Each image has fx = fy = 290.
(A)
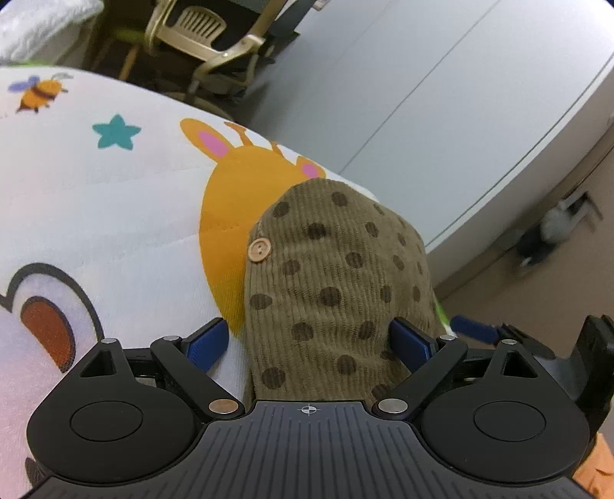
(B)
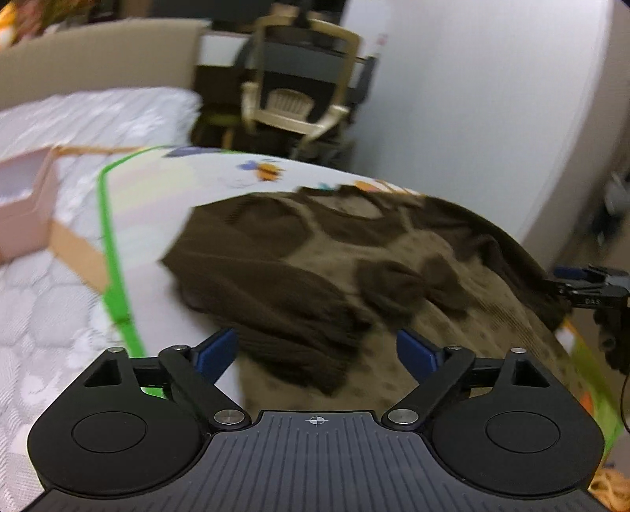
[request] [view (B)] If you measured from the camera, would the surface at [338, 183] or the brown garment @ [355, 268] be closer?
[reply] the brown garment @ [355, 268]
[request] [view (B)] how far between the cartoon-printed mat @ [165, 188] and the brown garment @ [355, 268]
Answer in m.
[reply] approximately 0.273 meters
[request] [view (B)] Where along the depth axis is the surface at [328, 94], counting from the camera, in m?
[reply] approximately 1.134 meters
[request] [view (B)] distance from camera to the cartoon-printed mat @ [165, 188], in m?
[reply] approximately 0.354 meters
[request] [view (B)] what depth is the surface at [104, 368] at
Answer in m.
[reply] approximately 0.074 meters
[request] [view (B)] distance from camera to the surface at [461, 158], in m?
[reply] approximately 0.949 meters
